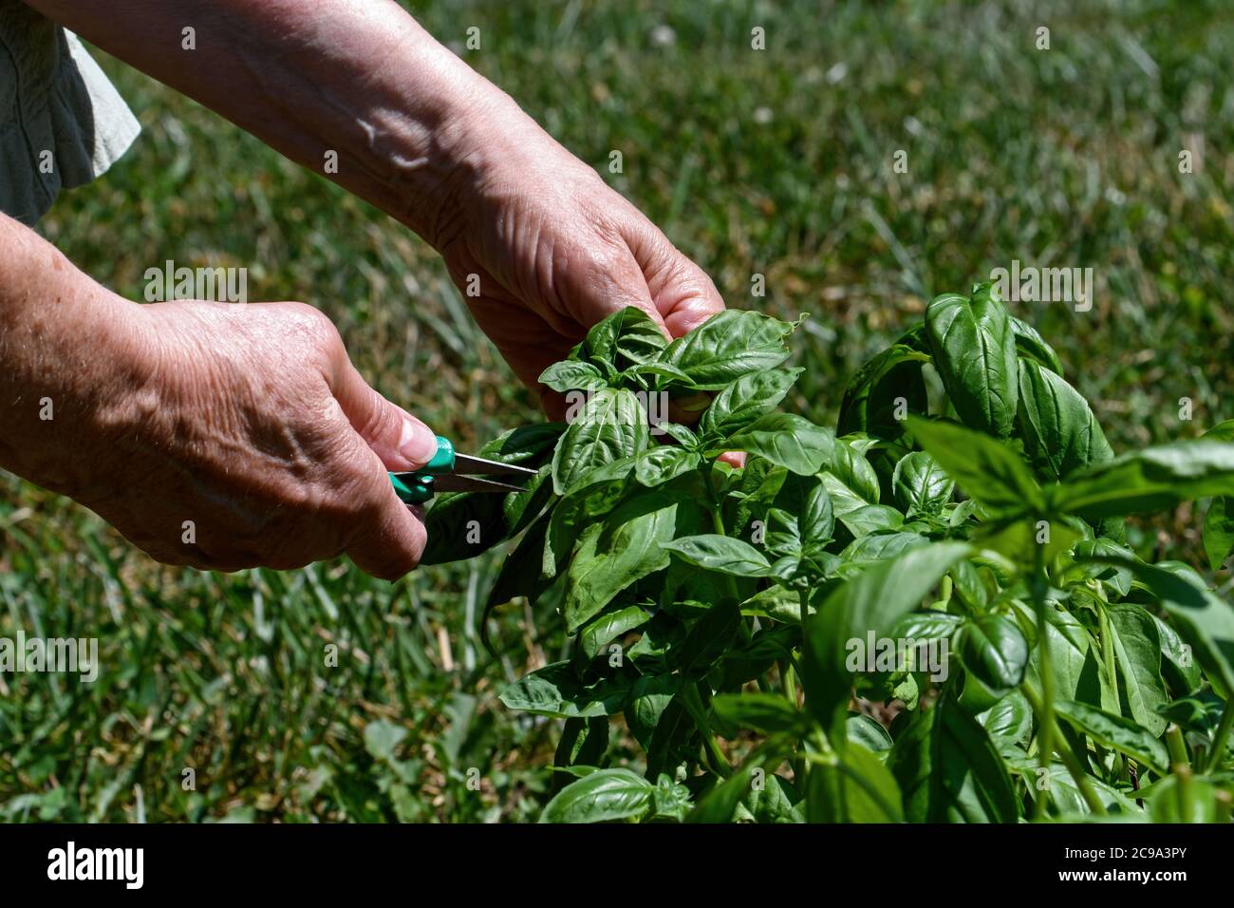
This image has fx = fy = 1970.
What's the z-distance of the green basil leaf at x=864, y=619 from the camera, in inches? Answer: Estimated at 17 in.
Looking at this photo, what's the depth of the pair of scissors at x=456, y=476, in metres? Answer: It's 0.66 m away.
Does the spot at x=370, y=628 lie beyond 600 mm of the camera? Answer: yes
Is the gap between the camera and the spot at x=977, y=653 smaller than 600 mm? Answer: yes
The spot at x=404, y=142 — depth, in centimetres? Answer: Looks like 75 cm.
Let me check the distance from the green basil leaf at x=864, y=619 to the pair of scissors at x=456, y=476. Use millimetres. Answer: roughly 246 mm
